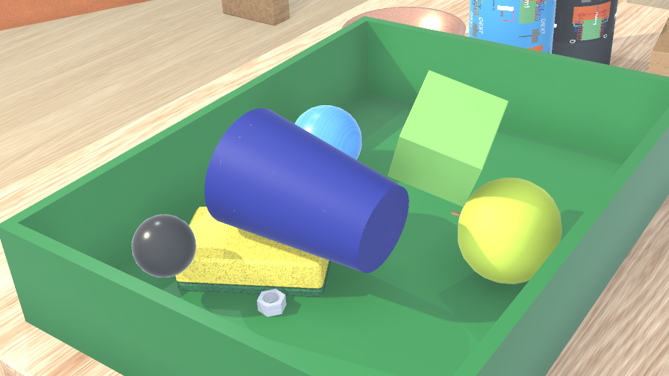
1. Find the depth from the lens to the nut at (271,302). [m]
0.554
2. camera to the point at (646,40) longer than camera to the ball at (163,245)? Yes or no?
Yes
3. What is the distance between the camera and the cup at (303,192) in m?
0.511
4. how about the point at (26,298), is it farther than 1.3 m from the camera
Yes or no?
No
